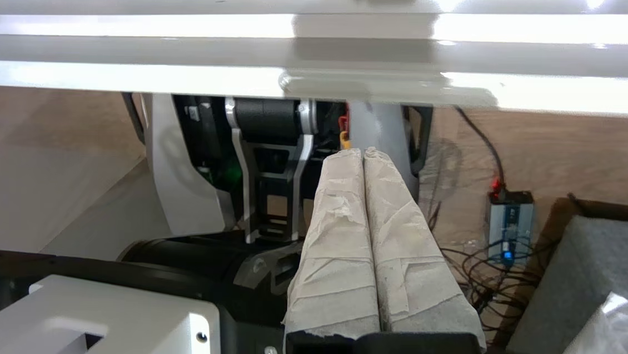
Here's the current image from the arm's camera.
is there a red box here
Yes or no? No.
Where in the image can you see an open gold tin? Open gold tin not found.
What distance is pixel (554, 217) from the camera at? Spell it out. Eighty-seven centimetres.
